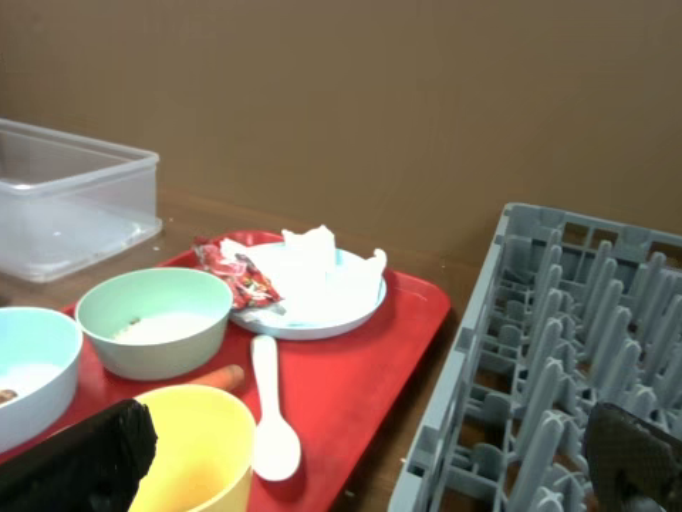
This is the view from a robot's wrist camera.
Question: Hey, if I want the gripper to line up with the yellow cup at [198, 477], should it head down or up in the picture?
Answer: Down.

Question: Given that the red tray at [344, 371] won't move, must the small pale blue bowl at [6, 347] go left or right to reach it?
Answer: Right.

Question: Where is the yellow cup at [198, 477] relative to the small pale blue bowl at [6, 347] in the image, left or right?
Answer: Right.

Question: Assuming the yellow cup at [198, 477] stays put, should the red tray at [344, 371] be carried down or up in the picture to reach it?
Answer: Down.

Question: With the camera as the reference point, is the yellow cup at [198, 477] farther or closer than the red tray at [344, 371]?
Answer: Closer.

